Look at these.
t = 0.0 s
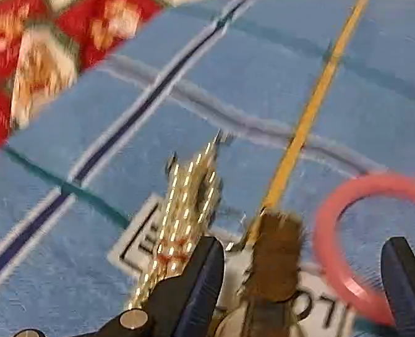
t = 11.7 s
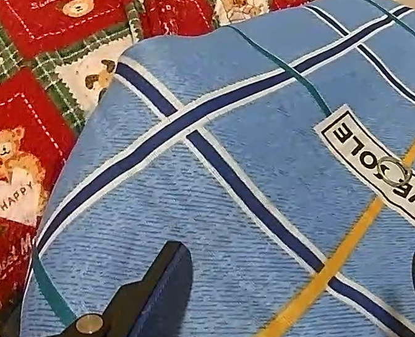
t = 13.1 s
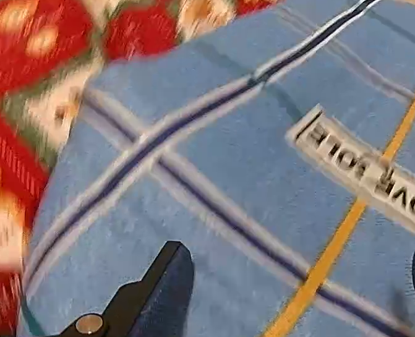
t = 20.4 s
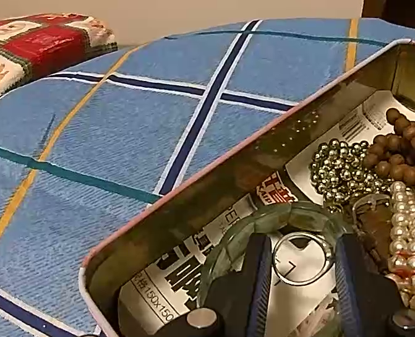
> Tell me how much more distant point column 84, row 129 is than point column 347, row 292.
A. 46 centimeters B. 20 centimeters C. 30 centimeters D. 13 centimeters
D.
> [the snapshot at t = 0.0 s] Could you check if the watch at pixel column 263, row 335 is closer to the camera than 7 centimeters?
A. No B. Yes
A.
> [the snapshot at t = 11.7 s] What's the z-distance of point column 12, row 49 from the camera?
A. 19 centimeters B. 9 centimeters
A.
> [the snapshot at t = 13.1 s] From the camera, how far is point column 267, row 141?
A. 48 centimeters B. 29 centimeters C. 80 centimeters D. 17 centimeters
D.
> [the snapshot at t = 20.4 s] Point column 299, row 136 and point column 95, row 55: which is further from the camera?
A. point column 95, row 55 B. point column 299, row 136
A.
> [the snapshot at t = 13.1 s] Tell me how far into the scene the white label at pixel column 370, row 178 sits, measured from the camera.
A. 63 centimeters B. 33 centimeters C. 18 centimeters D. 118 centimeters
C.
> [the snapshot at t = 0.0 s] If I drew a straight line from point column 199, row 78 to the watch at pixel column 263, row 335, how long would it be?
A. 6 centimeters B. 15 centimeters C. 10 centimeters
B.
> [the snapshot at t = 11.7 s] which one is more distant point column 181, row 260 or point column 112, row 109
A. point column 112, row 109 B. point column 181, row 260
A.
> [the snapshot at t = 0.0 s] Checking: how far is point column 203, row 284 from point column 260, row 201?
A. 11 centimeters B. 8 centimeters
B.
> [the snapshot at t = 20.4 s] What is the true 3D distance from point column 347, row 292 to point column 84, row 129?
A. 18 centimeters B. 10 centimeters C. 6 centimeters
A.
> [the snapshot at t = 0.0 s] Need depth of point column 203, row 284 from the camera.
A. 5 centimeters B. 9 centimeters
B.
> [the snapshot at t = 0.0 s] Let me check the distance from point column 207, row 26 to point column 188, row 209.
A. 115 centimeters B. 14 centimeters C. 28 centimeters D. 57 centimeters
B.
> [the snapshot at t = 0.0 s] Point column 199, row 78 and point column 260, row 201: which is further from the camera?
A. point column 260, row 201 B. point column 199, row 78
B.
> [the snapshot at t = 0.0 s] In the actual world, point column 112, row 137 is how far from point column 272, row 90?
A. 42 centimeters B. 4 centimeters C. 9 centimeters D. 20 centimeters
C.
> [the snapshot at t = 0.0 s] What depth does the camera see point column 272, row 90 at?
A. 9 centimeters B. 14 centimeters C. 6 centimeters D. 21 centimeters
D.
